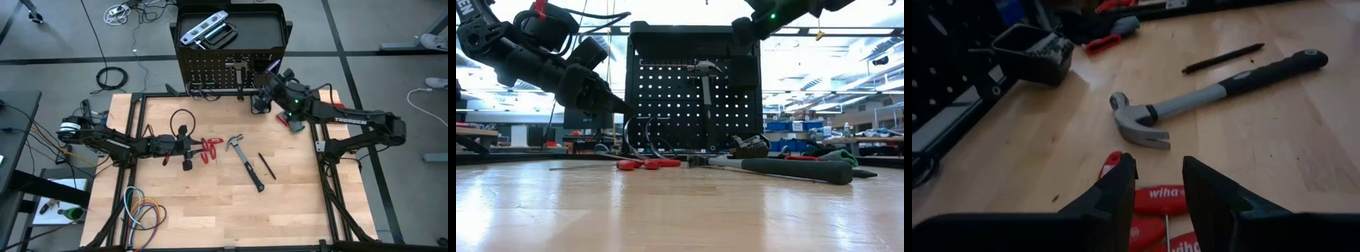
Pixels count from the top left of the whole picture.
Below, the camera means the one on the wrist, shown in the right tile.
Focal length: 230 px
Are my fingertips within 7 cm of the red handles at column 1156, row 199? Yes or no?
no
